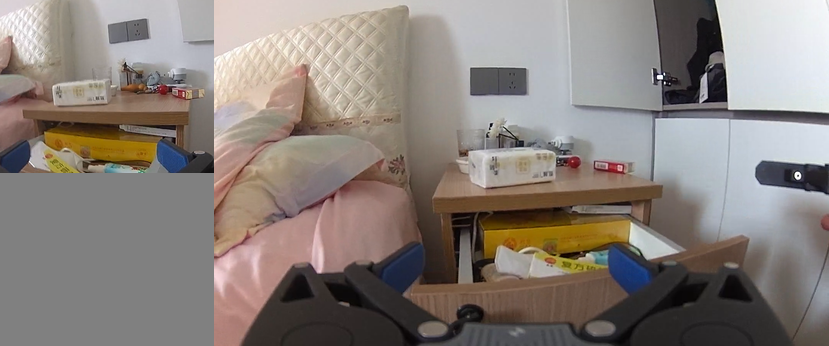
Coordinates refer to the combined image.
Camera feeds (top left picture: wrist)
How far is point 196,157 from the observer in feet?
0.277

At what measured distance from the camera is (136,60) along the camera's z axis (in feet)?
2.619

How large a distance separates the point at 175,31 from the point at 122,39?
0.216m

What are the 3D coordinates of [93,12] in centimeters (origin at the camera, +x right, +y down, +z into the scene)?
(-5.4, -32.8, 85.2)

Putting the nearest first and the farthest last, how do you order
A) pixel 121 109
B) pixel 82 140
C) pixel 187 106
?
pixel 187 106, pixel 121 109, pixel 82 140

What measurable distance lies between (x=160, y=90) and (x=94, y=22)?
0.459 m

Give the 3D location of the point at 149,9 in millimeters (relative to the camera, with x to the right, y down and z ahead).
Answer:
(171, -308, 751)

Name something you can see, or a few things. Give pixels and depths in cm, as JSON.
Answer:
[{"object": "small white-teal tube", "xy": [119, 170], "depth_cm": 34.5}, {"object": "white-and-yellow packet", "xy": [60, 162], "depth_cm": 32.9}]

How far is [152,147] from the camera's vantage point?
1.205ft

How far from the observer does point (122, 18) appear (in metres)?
0.803

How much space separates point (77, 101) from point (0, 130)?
0.256 metres

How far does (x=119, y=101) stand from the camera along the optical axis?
1.642ft

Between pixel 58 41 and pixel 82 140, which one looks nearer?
pixel 82 140

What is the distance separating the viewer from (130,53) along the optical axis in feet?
2.642

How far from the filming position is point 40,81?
83.1cm

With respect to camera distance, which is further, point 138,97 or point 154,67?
point 154,67

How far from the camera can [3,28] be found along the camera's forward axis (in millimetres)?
955

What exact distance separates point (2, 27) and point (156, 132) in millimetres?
961
